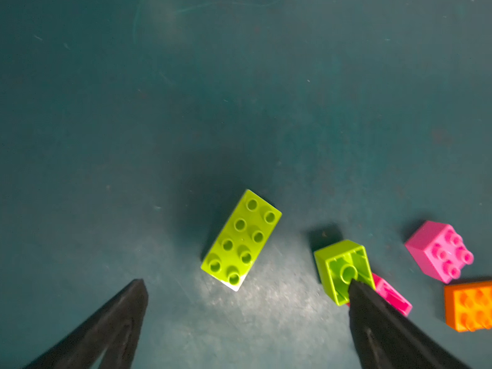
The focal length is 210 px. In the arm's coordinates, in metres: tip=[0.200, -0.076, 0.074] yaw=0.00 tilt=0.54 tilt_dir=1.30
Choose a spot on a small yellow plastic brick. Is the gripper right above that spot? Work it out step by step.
Small yellow plastic brick: at (234, 252)
Where the gripper would land: (237, 255)
Offset right in the picture ≈ -0.002 m
Offset up in the picture ≈ 0.002 m
Picture right, in the arm's axes = (cos(yaw), sin(yaw)) = (cos(0.00), sin(0.00)) = (1.000, 0.000)
Picture up, in the arm's axes = (-sin(yaw), cos(yaw)) = (0.000, 1.000)
Move = offset right * picture right + offset up * picture up = -0.002 * (1.000, 0.000) + 0.002 * (0.000, 1.000) = (-0.002, 0.002) m
Goal = tip + move = (0.200, -0.076) + (-0.002, 0.002) = (0.198, -0.074) m
Length of the move = sqrt((-0.002)^2 + 0.002^2) = 0.003 m
Lined up (within 0.02 m)? 0.003 < 0.02, so yes
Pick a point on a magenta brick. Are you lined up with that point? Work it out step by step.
Magenta brick: at (436, 247)
Where the gripper would land: (237, 255)
Offset right in the picture ≈ 0.156 m
Offset up in the picture ≈ 0.001 m
Picture right, in the arm's axes = (cos(yaw), sin(yaw)) = (cos(0.00), sin(0.00)) = (1.000, 0.000)
Picture up, in the arm's axes = (-sin(yaw), cos(yaw)) = (0.000, 1.000)
Move = offset right * picture right + offset up * picture up = 0.156 * (1.000, 0.000) + 0.001 * (0.000, 1.000) = (0.156, 0.001) m
Goal = tip + move = (0.200, -0.076) + (0.156, 0.001) = (0.356, -0.075) m
Length of the move = sqrt(0.156^2 + 0.001^2) = 0.156 m
Lined up (within 0.02 m)? 0.156 >= 0.02, so no
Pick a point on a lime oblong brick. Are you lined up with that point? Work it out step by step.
Lime oblong brick: at (342, 261)
Where the gripper would land: (237, 255)
Offset right in the picture ≈ 0.076 m
Offset up in the picture ≈ -0.005 m
Picture right, in the arm's axes = (cos(yaw), sin(yaw)) = (cos(0.00), sin(0.00)) = (1.000, 0.000)
Picture up, in the arm's axes = (-sin(yaw), cos(yaw)) = (0.000, 1.000)
Move = offset right * picture right + offset up * picture up = 0.076 * (1.000, 0.000) + (-0.005) * (0.000, 1.000) = (0.076, -0.005) m
Goal = tip + move = (0.200, -0.076) + (0.076, -0.005) = (0.276, -0.081) m
Length of the move = sqrt(0.076^2 + (-0.005)^2) = 0.076 m
Lined up (within 0.02 m)? 0.076 >= 0.02, so no
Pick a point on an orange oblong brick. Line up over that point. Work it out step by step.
Orange oblong brick: at (482, 304)
Where the gripper would land: (237, 255)
Offset right in the picture ≈ 0.205 m
Offset up in the picture ≈ -0.047 m
Picture right, in the arm's axes = (cos(yaw), sin(yaw)) = (cos(0.00), sin(0.00)) = (1.000, 0.000)
Picture up, in the arm's axes = (-sin(yaw), cos(yaw)) = (0.000, 1.000)
Move = offset right * picture right + offset up * picture up = 0.205 * (1.000, 0.000) + (-0.047) * (0.000, 1.000) = (0.205, -0.047) m
Goal = tip + move = (0.200, -0.076) + (0.205, -0.047) = (0.405, -0.123) m
Length of the move = sqrt(0.205^2 + (-0.047)^2) = 0.210 m
Lined up to begin with (within 0.02 m)? 0.210 >= 0.02, so no
